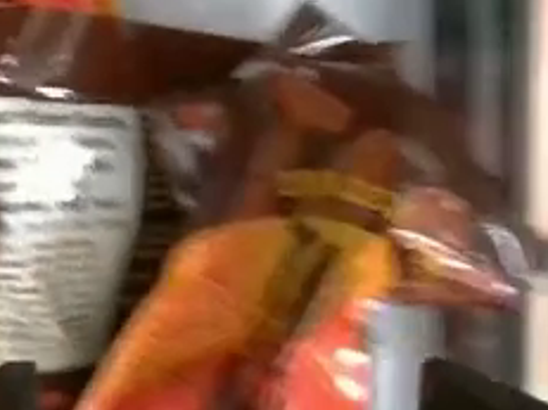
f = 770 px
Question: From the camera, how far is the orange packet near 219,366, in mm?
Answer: 150

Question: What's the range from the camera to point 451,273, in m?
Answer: 0.158

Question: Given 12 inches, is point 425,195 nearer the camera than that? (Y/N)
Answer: Y

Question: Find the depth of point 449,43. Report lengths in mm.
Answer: 220

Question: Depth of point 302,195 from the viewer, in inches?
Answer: 5.9

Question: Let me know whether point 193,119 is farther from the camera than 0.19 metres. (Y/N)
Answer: N

